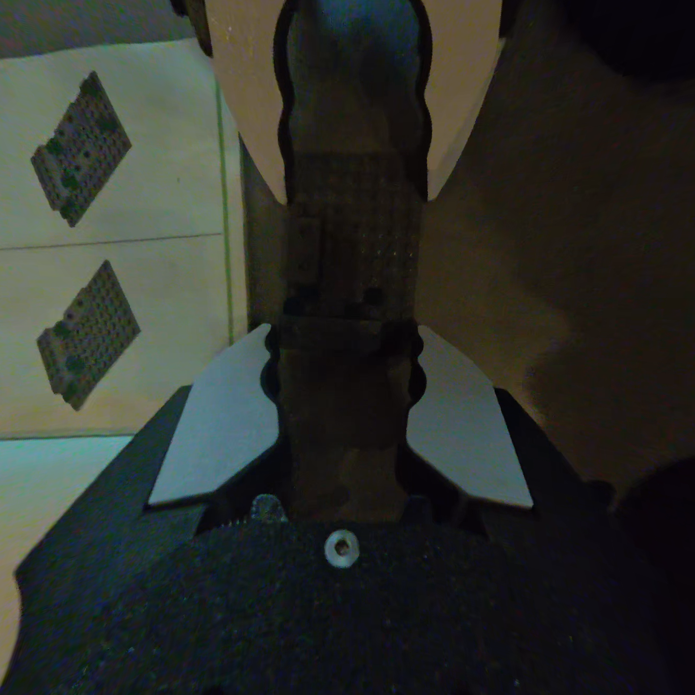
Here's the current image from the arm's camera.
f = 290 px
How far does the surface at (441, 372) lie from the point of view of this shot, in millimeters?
97mm

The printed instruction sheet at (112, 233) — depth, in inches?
5.9in

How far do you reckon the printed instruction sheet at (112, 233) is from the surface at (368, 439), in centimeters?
16.9cm

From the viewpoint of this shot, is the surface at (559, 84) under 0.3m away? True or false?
true

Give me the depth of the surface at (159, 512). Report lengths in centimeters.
5.8cm

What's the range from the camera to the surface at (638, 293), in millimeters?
141mm

